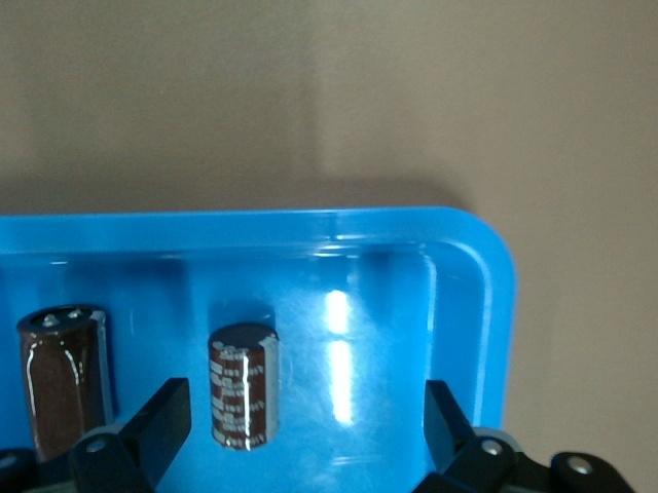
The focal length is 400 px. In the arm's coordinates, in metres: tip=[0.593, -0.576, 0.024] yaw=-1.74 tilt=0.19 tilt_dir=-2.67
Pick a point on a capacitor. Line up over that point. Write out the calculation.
Capacitor: at (245, 385)
Spot straight below the gripper: (304, 365)
Offset right in the picture ≈ -0.025 m
Offset up in the picture ≈ 0.008 m, ignoring height (the point only appears below the landing spot because of the viewpoint)
Picture right, in the arm's axes = (cos(yaw), sin(yaw)) = (cos(-1.74), sin(-1.74)) = (-0.168, -0.986)
Picture up, in the arm's axes = (-sin(yaw), cos(yaw)) = (0.986, -0.168)
Move = offset right × picture right + offset up × picture up = -0.025 × (-0.168, -0.986) + 0.008 × (0.986, -0.168) = (0.012, 0.023) m
Target = tip + move = (0.593, -0.576) + (0.012, 0.023) = (0.605, -0.553) m
Length of the move = √(0.012² + 0.023²) = 0.026 m
Lined up to begin with (within 0.02 m)? 0.026 ≥ 0.02, so no
